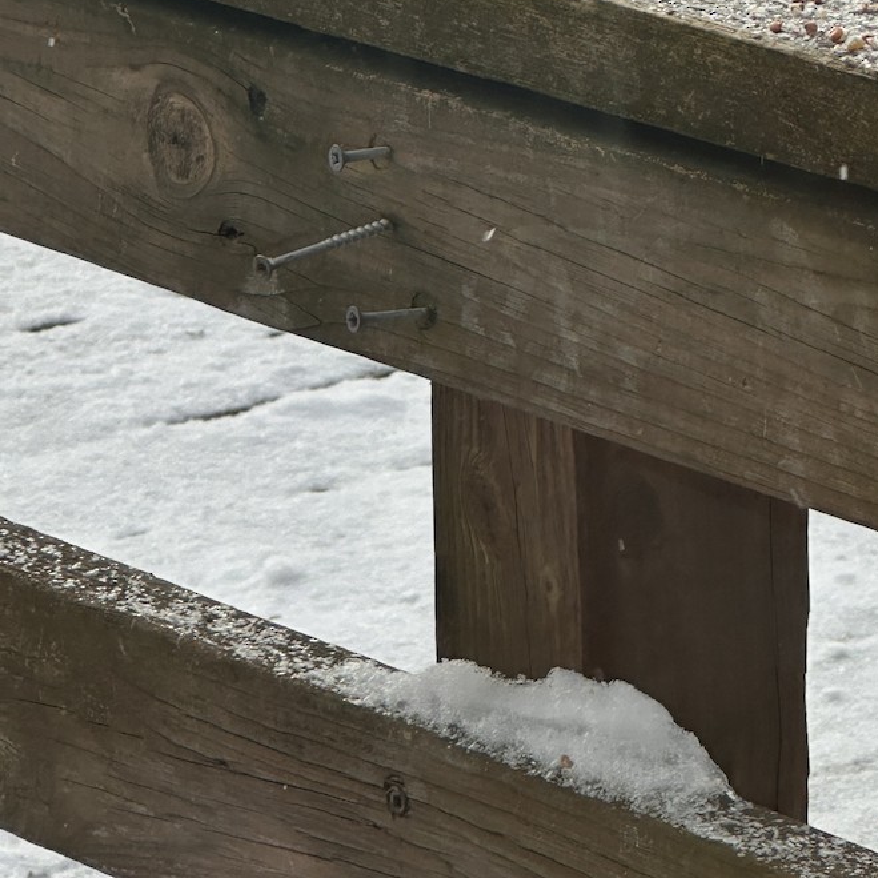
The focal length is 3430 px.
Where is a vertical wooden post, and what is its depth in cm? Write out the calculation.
Pixel: (625, 581)
Endpoints: (433, 449), (805, 712)
Size in pixels = sqrt((805 - 433)**2 + (712 - 449)**2) = 456 px
Physical size ~ 15.2 cm
Distance = focal length * physical size / size in pixels = 3430 * 15.2 / 456 = 114.3 cm
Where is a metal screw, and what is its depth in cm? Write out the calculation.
Pixel: (323, 245)
Endpoints: (255, 269), (391, 223)
Size in pixels = sqrt((391 - 255)**2 + (269 - 223)**2) = 144 px
Physical size ~ 4.5 cm
Distance = focal length * physical size / size in pixels = 3430 * 4.5 / 144 = 107.2 cm
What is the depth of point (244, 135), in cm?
109.5
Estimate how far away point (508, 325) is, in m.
1.051
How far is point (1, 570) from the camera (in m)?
1.199
